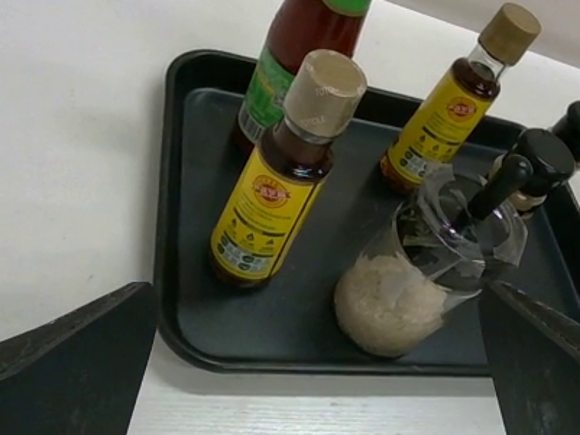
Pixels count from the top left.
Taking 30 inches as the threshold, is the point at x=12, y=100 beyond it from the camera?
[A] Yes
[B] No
B
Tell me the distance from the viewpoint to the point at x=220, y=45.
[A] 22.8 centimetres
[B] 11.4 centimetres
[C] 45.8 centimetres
C
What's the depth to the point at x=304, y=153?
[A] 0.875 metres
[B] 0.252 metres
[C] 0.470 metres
B
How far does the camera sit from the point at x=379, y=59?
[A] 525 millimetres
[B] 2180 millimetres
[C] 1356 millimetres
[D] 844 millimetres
A
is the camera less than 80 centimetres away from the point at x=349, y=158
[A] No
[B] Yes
B
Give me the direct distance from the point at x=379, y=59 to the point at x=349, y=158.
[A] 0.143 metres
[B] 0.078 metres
A
